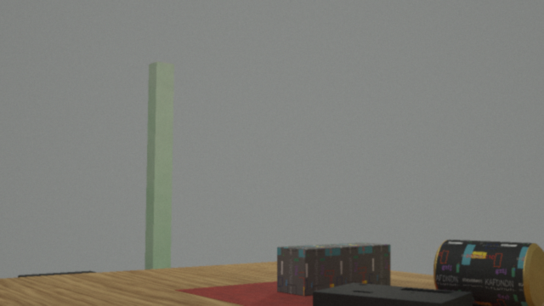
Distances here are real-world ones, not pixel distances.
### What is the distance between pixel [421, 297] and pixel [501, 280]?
4.2 inches.

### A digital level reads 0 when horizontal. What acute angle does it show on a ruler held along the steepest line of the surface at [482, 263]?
67 deg.

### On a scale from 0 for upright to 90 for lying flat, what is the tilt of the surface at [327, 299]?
0 deg.

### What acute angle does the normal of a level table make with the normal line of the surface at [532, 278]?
90 deg.

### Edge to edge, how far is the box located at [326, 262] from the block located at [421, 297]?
2.5 inches.

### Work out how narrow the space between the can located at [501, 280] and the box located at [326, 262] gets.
5.1 inches.

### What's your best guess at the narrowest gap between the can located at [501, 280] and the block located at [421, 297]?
0.9 inches.

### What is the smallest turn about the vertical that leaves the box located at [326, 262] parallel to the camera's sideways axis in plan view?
40 deg.

